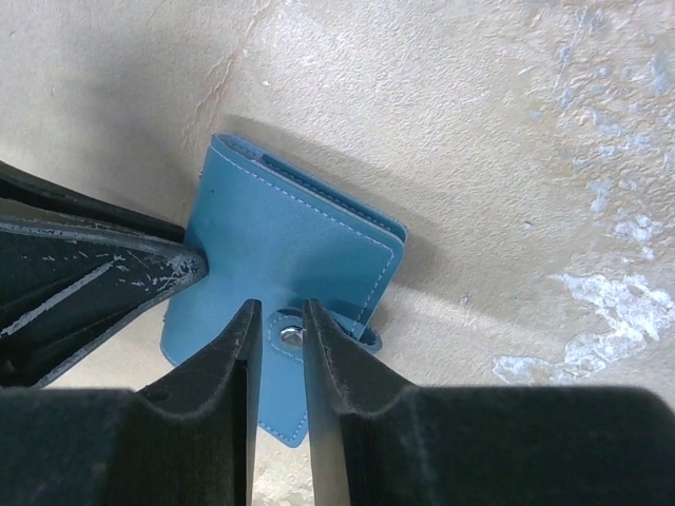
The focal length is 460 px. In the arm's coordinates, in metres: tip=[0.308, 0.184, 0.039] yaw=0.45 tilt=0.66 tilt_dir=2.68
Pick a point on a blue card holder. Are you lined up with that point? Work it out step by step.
Blue card holder: pixel (301, 245)
Spot straight below the gripper: (297, 291)
Error right in the image ≈ 0.002 m
Error up in the image ≈ 0.018 m
Image right, in the arm's axes = (cos(yaw), sin(yaw)) = (cos(0.45), sin(0.45)) = (0.900, 0.435)
Image up, in the arm's axes = (-sin(yaw), cos(yaw)) = (-0.435, 0.900)
Move = error right × image right + error up × image up = 0.002 × (0.900, 0.435) + 0.018 × (-0.435, 0.900) = (-0.006, 0.017) m
Goal = tip + move = (0.308, 0.184) + (-0.006, 0.017) = (0.302, 0.201) m
Length of the move = √((-0.006)² + 0.017²) = 0.018 m
Lined up (within 0.02 m)? 0.018 < 0.02, so yes
